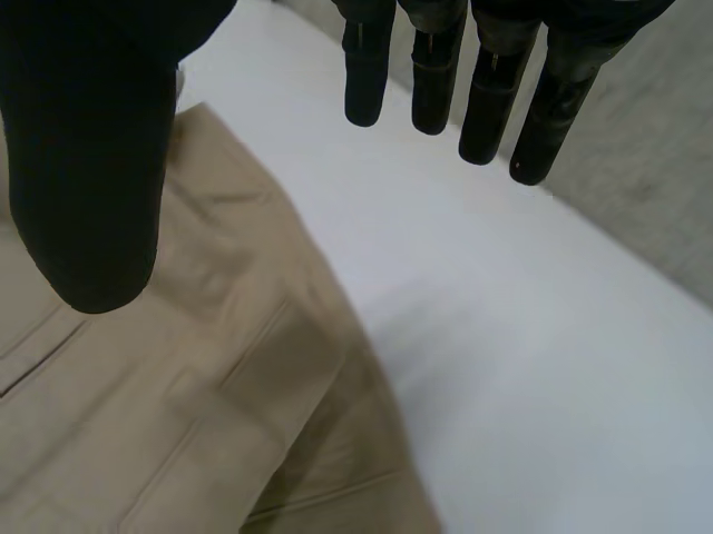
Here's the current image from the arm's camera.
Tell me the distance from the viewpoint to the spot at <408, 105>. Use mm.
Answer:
711
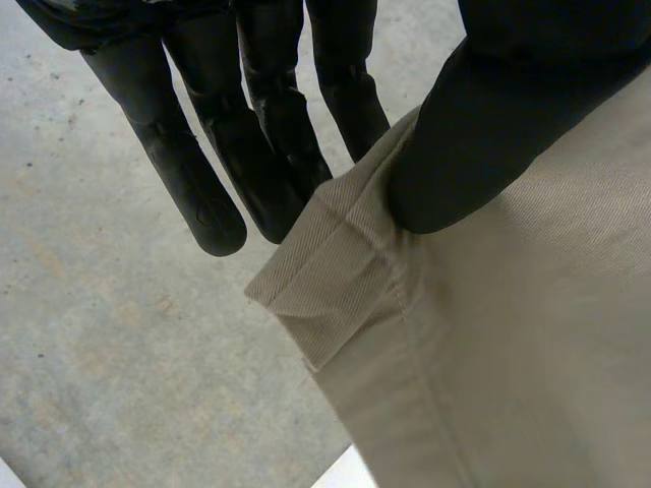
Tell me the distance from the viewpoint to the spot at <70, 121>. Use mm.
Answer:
701
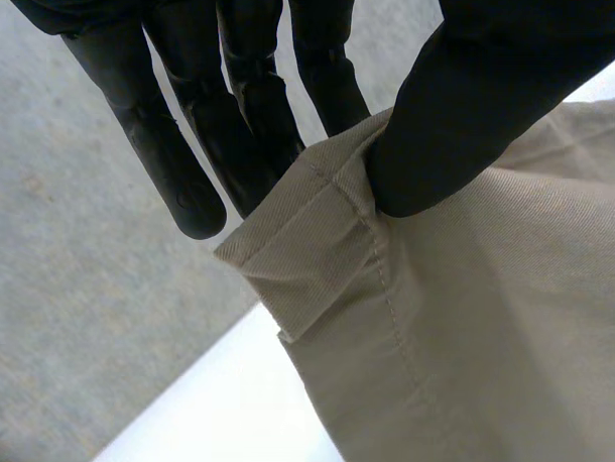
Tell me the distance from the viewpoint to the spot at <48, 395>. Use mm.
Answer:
643
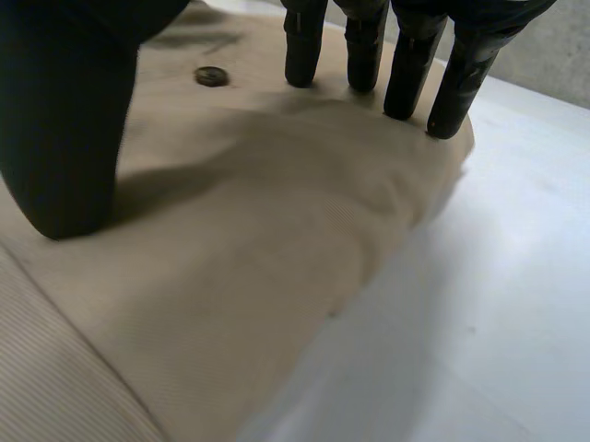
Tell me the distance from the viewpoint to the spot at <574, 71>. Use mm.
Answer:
489
